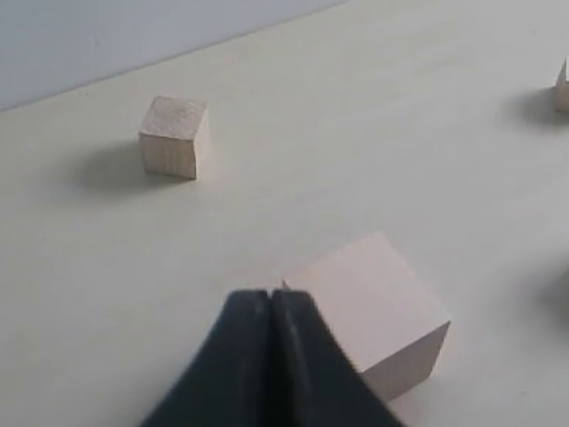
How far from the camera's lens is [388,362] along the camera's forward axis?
45.5cm

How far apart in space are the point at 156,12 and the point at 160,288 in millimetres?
287

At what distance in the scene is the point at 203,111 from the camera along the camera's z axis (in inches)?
24.45

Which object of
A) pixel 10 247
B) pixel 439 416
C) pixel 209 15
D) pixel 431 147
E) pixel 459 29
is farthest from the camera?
pixel 459 29

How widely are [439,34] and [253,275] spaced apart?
14.77 inches

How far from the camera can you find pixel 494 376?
0.528m

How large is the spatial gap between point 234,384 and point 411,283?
405 mm

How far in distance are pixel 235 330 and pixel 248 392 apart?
0.015m

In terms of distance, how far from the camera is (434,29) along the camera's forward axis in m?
0.784

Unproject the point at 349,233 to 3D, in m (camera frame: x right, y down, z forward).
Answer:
(0.054, 0.016, 0.605)

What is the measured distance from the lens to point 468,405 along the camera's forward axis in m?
0.515

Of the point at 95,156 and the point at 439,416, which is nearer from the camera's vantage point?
the point at 439,416

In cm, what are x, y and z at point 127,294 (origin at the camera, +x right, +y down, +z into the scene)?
(-12.3, 6.2, 56.2)

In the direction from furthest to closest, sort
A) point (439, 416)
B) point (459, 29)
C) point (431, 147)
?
point (459, 29) → point (431, 147) → point (439, 416)

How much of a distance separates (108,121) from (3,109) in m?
0.103

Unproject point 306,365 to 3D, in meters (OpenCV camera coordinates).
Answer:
(0.003, 0.019, 0.092)

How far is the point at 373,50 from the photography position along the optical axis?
2.493ft

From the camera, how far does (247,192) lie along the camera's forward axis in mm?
630

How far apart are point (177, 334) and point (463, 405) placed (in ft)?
0.689

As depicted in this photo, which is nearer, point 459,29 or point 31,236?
point 31,236

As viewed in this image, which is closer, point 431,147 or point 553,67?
point 431,147

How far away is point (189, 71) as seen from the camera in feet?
2.395

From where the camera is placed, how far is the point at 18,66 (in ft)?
2.157
